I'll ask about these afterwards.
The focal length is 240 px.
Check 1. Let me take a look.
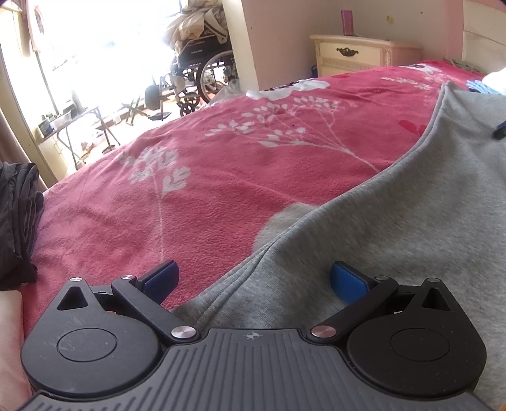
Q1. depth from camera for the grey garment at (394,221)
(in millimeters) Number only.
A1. 154

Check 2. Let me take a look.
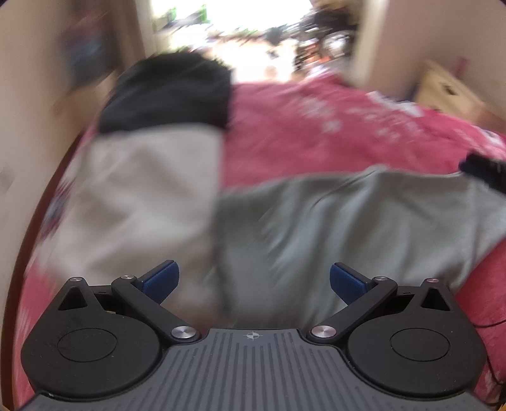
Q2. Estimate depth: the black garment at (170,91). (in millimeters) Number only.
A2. 401

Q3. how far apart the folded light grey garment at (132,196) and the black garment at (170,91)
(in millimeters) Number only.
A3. 244

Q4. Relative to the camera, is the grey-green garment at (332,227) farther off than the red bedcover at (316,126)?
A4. No.

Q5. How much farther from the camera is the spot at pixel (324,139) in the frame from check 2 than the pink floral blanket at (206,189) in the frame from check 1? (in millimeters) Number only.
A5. 206

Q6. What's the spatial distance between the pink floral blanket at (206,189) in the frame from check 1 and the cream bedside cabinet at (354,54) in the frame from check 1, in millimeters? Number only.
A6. 1212

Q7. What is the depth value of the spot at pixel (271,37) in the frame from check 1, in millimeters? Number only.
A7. 1155

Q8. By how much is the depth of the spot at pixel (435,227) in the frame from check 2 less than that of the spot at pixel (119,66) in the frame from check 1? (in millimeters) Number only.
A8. 1662

